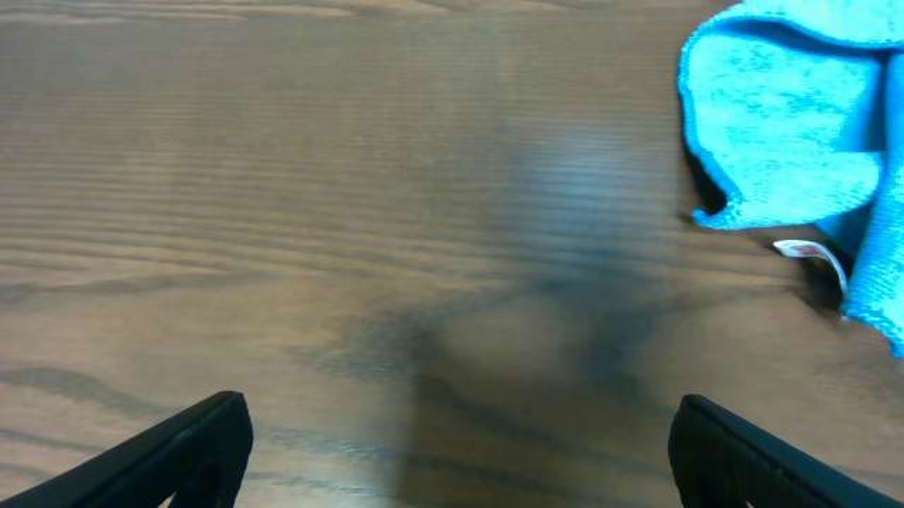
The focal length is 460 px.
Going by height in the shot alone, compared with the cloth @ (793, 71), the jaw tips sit lower.
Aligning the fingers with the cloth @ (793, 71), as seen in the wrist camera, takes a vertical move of 5.4 centimeters up.
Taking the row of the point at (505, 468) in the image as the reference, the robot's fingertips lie above it.
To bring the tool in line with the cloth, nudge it right.
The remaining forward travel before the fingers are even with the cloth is 18.8 centimeters.
